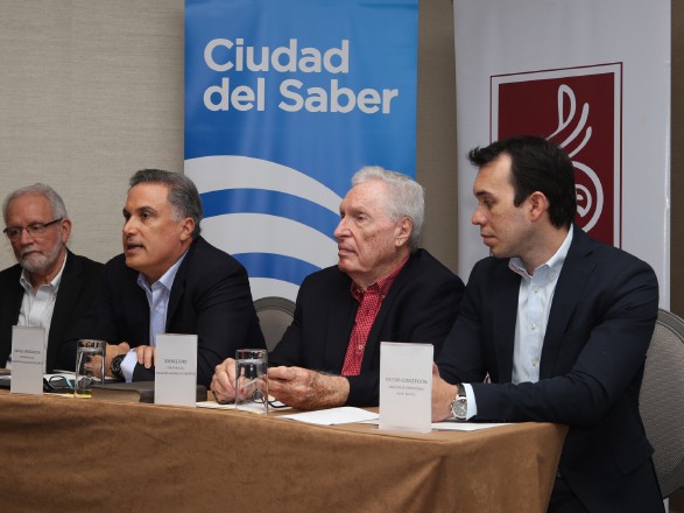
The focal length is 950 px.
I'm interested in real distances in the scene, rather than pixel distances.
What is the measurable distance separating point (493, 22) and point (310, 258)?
136 centimetres

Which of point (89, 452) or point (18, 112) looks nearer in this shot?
point (89, 452)

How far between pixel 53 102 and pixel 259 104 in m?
1.15

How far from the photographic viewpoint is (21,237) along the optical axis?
12.6ft

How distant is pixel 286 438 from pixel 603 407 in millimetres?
727

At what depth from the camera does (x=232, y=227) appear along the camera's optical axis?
172 inches

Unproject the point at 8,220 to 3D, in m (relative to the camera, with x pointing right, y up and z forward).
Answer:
(-1.36, 0.15, 3.91)

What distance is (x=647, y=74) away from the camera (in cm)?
380

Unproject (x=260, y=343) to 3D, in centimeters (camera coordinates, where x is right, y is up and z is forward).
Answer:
(-28, -29, 321)

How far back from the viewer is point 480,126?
4288 mm

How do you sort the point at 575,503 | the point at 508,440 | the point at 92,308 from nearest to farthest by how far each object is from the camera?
the point at 508,440, the point at 575,503, the point at 92,308

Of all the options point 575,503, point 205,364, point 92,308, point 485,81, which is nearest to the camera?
point 575,503

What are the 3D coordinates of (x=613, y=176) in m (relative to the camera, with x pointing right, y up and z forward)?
(1.12, 0.33, 3.89)

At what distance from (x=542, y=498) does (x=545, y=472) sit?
0.06 m

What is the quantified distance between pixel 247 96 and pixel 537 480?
2.89 meters

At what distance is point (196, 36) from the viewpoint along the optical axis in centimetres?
436

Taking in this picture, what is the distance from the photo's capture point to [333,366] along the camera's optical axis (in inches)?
115

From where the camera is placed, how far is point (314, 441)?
1.86 metres

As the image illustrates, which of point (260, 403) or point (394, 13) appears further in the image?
point (394, 13)

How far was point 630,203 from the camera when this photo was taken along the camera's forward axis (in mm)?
3830

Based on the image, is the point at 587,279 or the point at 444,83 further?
the point at 444,83

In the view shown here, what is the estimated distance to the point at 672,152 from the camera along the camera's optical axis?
4500mm

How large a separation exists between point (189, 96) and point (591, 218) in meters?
1.88
